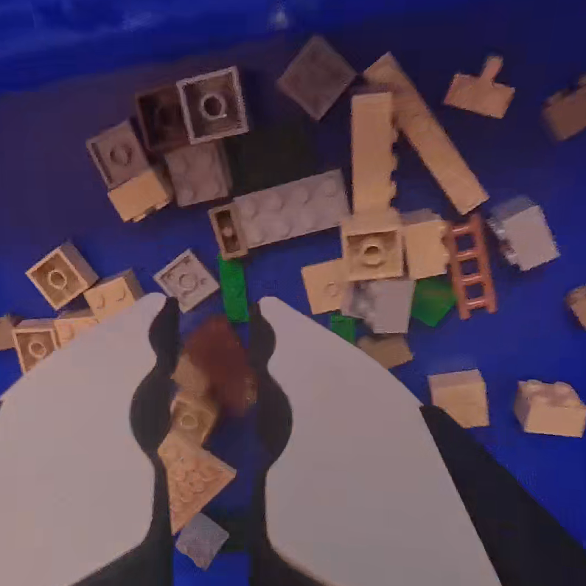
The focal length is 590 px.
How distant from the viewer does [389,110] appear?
0.16m

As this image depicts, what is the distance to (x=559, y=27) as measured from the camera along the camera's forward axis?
6.74 inches

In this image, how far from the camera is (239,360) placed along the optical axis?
0.20 m

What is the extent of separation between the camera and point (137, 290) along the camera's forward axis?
0.20 metres

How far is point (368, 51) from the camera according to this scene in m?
0.17

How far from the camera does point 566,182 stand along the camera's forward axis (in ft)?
0.60
